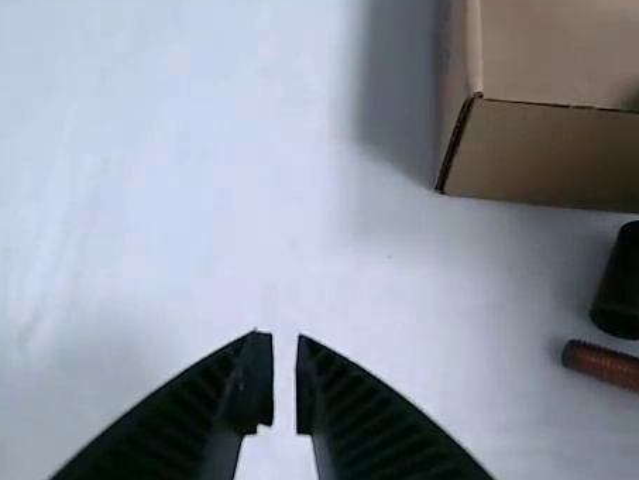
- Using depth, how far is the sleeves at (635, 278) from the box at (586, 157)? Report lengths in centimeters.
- ~4.0 centimeters
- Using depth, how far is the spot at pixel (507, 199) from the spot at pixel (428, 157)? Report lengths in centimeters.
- ~3.2 centimeters
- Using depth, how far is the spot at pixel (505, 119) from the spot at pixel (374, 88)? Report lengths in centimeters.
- ~7.5 centimeters
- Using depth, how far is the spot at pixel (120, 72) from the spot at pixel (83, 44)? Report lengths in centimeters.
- ~2.3 centimeters
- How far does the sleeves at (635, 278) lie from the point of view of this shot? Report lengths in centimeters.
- ~19.4 centimeters
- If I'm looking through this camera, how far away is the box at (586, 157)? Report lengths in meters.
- ~0.200 meters
